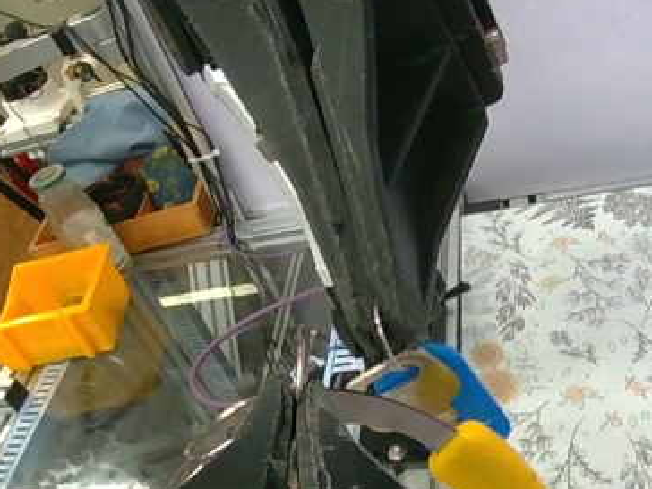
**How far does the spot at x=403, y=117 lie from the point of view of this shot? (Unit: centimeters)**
17.8 centimeters

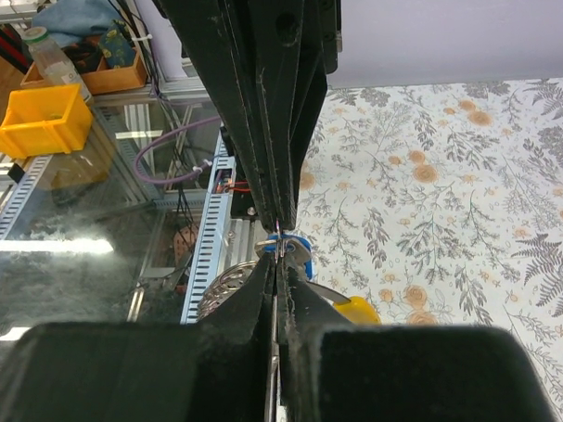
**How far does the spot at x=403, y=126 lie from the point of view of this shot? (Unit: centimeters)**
67.6 centimeters

